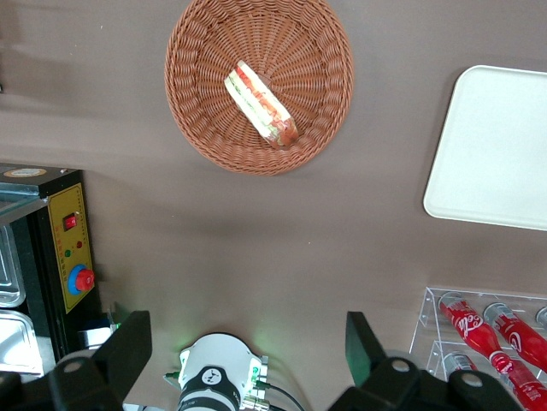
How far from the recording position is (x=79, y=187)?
619mm

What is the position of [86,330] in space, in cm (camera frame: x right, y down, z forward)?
(-37.8, 24.2, 65.9)

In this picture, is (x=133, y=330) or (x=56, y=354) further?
(x=56, y=354)

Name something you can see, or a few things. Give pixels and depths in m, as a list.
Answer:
- sandwich [261, 104]: 0.476 m
- cream tray [491, 145]: 0.574 m
- yellow panel [68, 248]: 0.601 m
- reddish-brown wicker basket [205, 51]: 0.537 m

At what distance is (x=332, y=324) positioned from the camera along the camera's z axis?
2.384 feet

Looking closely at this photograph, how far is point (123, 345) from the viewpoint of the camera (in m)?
0.122

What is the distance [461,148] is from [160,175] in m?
0.549

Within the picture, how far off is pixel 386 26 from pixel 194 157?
0.389 meters

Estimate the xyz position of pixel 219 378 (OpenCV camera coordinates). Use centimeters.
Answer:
(-10.9, 32.4, 63.4)

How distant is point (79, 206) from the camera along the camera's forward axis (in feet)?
2.048

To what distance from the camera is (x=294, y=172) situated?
2.005 ft

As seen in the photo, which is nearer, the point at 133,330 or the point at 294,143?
the point at 133,330

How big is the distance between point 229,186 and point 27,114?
1.266 feet

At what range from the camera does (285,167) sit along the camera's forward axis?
0.551 m

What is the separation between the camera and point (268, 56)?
1.759 feet

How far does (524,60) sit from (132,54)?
0.639 m

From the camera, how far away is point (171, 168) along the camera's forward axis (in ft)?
2.034

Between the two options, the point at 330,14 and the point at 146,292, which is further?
the point at 146,292
